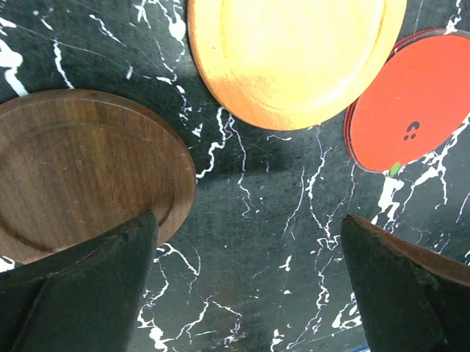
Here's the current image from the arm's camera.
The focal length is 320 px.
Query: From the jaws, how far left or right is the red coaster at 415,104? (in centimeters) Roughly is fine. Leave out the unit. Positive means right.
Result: 9
